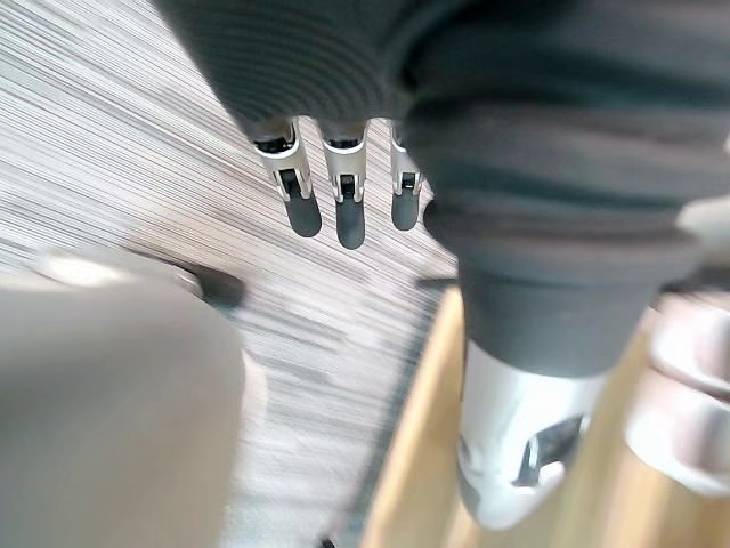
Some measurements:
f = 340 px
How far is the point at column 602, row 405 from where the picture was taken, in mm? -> 386
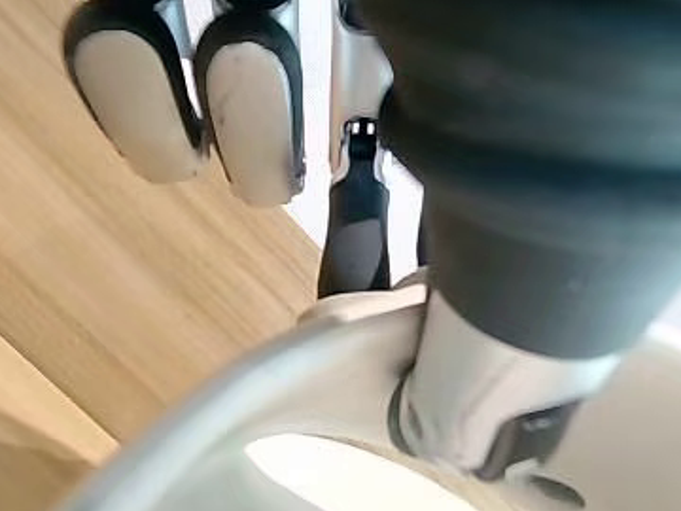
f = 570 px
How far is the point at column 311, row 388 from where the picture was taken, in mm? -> 91
